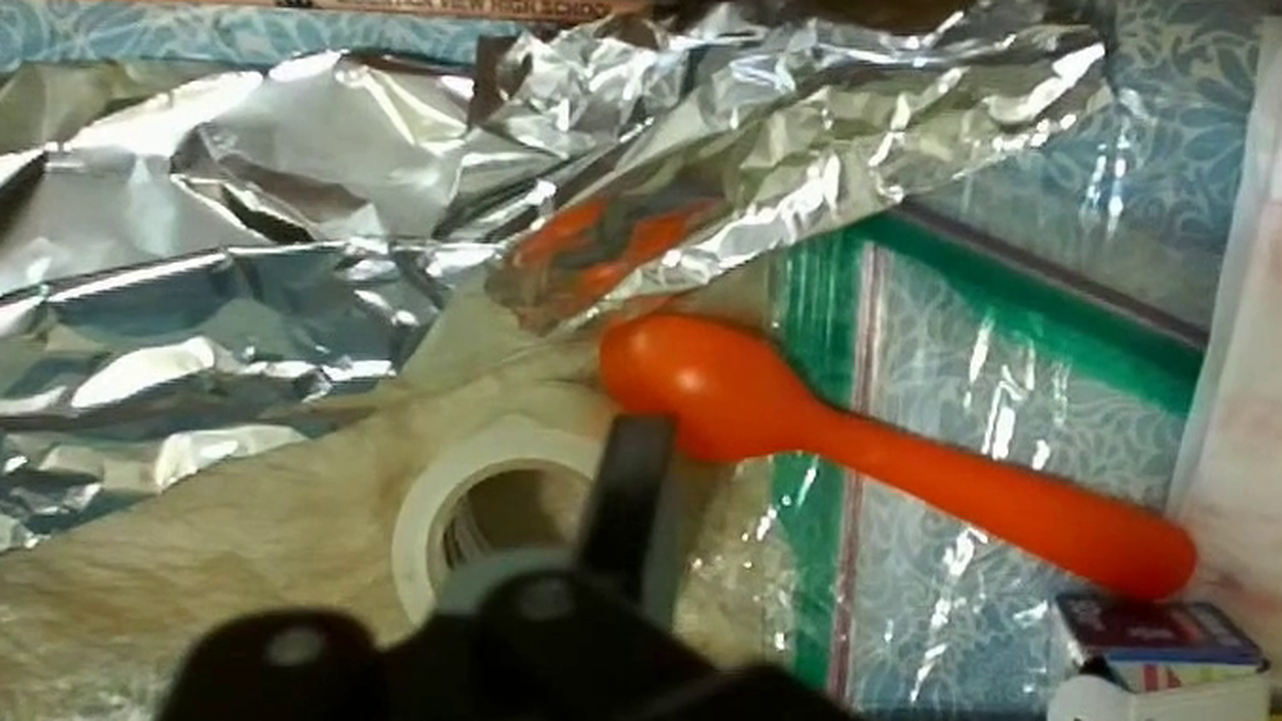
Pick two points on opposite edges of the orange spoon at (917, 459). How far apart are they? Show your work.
True span ~ 15.7 cm
Opposite edges: (600, 354), (1195, 552)
Apparent span = sqrt((1195 - 600)**2 + (552 - 354)**2) = 627 px
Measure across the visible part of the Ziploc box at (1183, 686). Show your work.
True span ~ 4.6 cm
Opposite edges: (1063, 680), (1267, 691)
Apparent span = sqrt((1267 - 1063)**2 + (691 - 680)**2) = 204 px
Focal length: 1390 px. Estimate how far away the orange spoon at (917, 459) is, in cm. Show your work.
Distance = focal length * true span / apparent span = 1390 * 15.7 / 627 = 34.8 cm
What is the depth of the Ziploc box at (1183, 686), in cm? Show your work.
Distance = focal length * true span / apparent span = 1390 * 4.6 / 204 = 31.3 cm
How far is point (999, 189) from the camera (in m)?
0.342
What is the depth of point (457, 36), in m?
0.324
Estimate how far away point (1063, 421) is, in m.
0.353
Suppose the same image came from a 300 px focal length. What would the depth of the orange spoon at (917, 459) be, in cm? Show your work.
Distance = focal length * true span / apparent span = 300 * 15.7 / 627 = 7.5 cm
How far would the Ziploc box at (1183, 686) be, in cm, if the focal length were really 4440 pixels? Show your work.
Distance = focal length * true span / apparent span = 4440 * 4.6 / 204 = 100.1 cm
